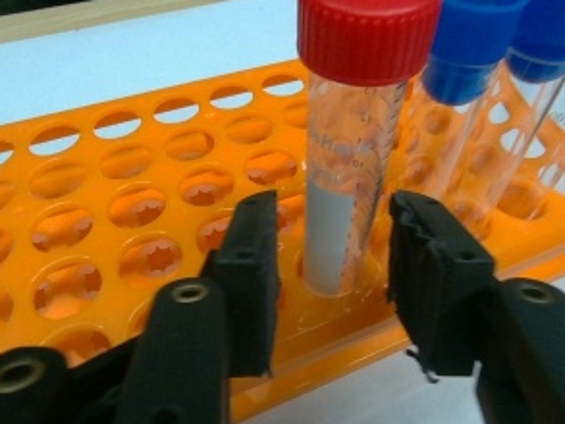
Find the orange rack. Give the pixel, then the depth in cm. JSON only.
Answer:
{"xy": [81, 261], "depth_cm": 12.2}

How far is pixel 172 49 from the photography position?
291 mm

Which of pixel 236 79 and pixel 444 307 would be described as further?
pixel 236 79

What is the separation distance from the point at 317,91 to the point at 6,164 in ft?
0.435

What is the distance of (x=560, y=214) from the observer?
127mm

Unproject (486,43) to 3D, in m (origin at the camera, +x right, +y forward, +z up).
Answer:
(0.035, 0.069, 0.029)

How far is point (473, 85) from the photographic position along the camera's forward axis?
0.077 meters

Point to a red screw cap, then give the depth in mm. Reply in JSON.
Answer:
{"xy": [367, 29], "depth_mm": 53}

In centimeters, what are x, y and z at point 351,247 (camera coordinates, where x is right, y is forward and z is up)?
(1.6, 9.6, -0.8)

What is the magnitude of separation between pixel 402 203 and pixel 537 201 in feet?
0.221

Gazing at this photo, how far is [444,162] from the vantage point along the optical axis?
9.5 centimetres

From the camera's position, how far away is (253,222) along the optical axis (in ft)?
0.283

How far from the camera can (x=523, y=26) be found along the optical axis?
2.99 inches

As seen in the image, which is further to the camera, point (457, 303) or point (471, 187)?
point (471, 187)

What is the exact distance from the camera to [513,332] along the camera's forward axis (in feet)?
0.199

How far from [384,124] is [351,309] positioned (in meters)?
0.057

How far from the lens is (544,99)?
8.6cm

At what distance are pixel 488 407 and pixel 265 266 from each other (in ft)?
0.147
